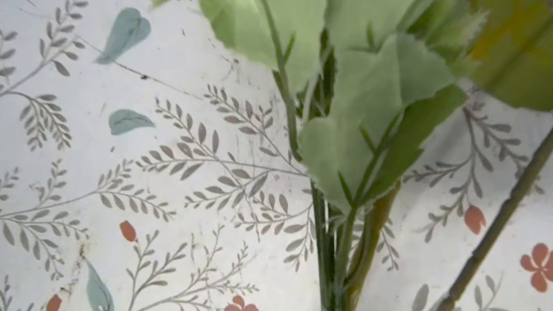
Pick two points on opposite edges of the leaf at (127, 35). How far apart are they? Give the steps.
True size ≈ 2.4 cm
Opposite edges: (117, 59), (138, 12)
Size in the image = √((138 - 117)² + (59 - 12)²) = 51 px
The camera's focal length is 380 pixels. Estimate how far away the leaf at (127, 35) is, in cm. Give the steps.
Depth = focal length × true size / size in the image = 380 × 2.4 / 51 = 17.9 cm
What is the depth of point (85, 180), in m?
0.18
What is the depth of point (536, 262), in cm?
15.4
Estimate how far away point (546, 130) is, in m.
0.16
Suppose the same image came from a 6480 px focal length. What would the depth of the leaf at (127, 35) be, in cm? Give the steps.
Depth = focal length × true size / size in the image = 6480 × 2.4 / 51 = 304.9 cm
